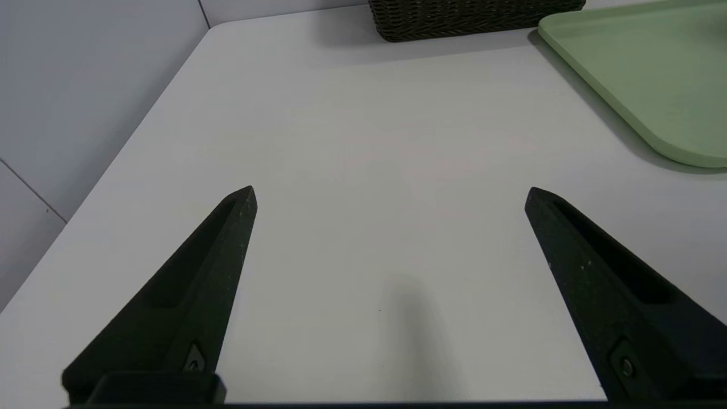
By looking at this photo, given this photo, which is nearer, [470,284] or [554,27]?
[470,284]

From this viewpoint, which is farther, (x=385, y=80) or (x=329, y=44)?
(x=329, y=44)

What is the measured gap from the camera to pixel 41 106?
279 mm

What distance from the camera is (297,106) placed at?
0.35 meters

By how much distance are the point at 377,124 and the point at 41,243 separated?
0.894 ft

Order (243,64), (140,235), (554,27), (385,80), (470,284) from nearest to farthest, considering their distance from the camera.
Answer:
(470,284)
(140,235)
(385,80)
(554,27)
(243,64)

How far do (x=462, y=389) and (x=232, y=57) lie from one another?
0.45 metres

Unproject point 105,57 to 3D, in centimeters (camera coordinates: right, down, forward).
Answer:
(-24.8, -14.4, 34.9)

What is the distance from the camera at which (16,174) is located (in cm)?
25.5

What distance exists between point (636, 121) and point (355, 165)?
0.678 feet

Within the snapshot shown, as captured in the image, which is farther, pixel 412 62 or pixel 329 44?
pixel 329 44

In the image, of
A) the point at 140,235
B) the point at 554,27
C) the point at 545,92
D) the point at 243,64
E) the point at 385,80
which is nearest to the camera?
the point at 140,235

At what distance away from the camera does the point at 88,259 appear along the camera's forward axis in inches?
9.56

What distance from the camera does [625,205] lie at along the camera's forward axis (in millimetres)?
223

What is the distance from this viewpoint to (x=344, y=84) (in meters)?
0.38

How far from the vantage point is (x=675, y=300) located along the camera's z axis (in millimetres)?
74

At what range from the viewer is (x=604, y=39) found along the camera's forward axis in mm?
377

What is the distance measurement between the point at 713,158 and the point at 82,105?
0.48 metres

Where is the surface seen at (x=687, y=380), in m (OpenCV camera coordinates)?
(0.055, 0.029, 0.061)

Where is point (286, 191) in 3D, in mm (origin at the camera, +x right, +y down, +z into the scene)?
(-56, -12, 269)

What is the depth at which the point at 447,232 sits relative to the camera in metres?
0.22

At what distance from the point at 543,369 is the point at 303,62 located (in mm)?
386

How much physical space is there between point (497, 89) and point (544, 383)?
0.849 feet
